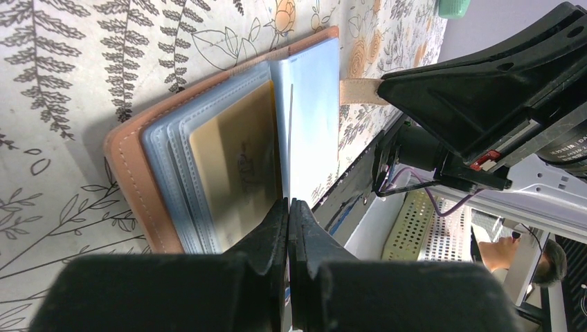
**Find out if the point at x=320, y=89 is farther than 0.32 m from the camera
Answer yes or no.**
no

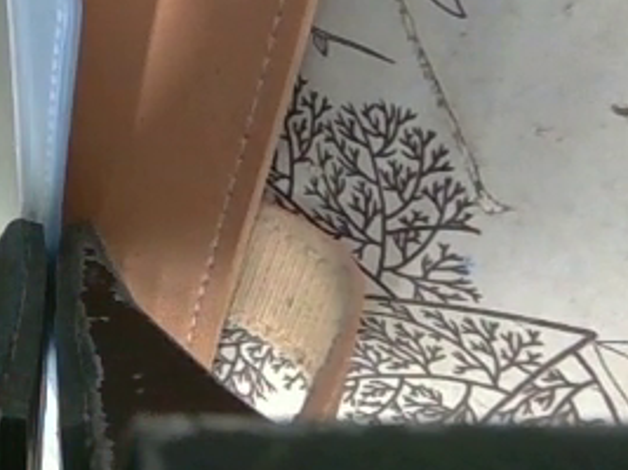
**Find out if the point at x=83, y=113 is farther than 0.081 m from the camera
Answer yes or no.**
yes

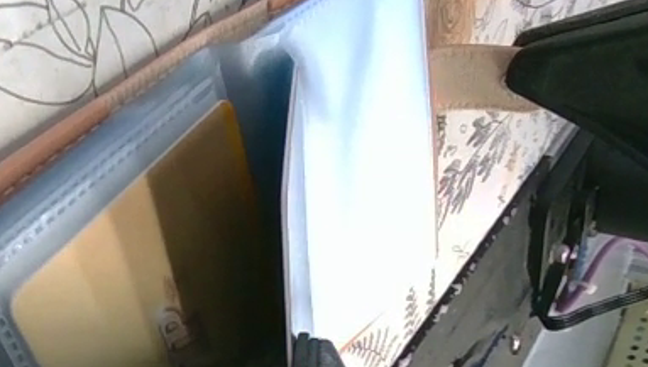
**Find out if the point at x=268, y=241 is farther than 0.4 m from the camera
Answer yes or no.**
no

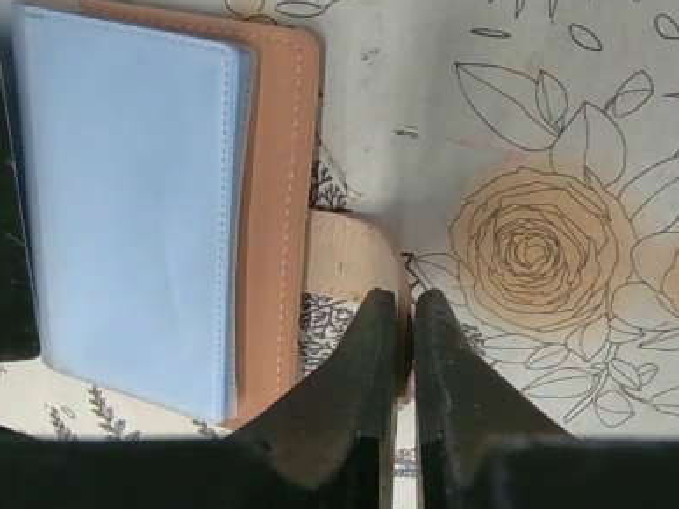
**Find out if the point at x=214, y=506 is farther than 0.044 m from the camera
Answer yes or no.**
no

